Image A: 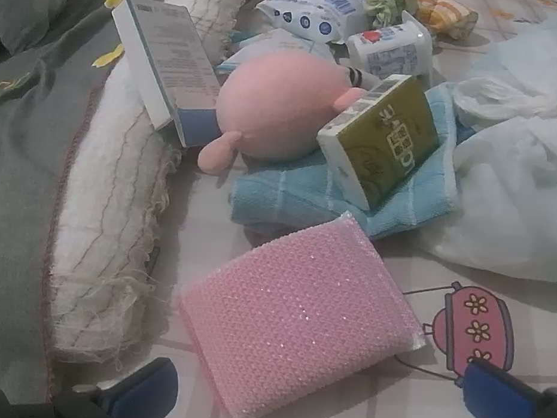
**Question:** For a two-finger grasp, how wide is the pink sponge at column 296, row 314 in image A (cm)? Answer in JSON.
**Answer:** {"value_cm": 11.2}

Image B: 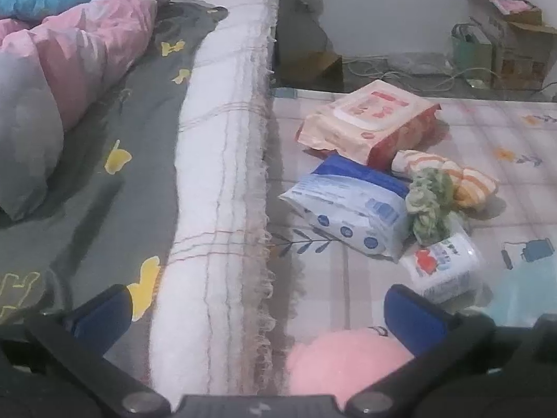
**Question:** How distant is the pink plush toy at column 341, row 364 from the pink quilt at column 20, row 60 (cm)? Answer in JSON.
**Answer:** {"value_cm": 51.0}

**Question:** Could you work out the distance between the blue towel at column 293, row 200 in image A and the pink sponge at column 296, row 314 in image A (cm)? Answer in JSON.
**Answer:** {"value_cm": 7.3}

